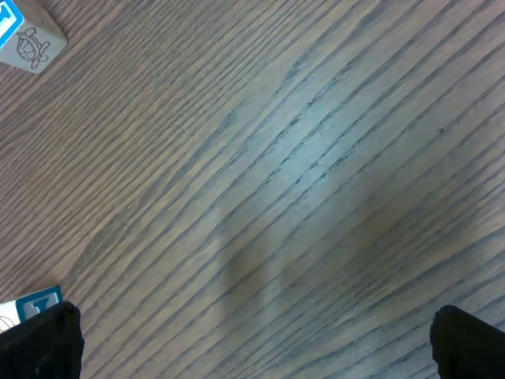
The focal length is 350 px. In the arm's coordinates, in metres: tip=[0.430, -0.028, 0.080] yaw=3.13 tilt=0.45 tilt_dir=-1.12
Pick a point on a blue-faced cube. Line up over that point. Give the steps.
Blue-faced cube: at (10, 32)
Spot straight below the gripper: (301, 256)
Error right in the image ~ -0.155 m
Error up in the image ~ 0.118 m
Image right, in the arm's axes = (cos(yaw), sin(yaw)) = (cos(3.13), sin(3.13)) = (-1.000, 0.012)
Image up, in the arm's axes = (-sin(yaw), cos(yaw)) = (-0.012, -1.000)
Move = error right * image right + error up * image up = -0.155 * (-1.000, 0.012) + 0.118 * (-0.012, -1.000) = (0.154, -0.120) m
New position = tip + move = (0.430, -0.028) + (0.154, -0.120) = (0.584, -0.148) m
Length of the move = sqrt(0.154**2 + (-0.120)**2) = 0.195 m
Lined up before the move (within 0.02 m)? 0.195 >= 0.02, so no
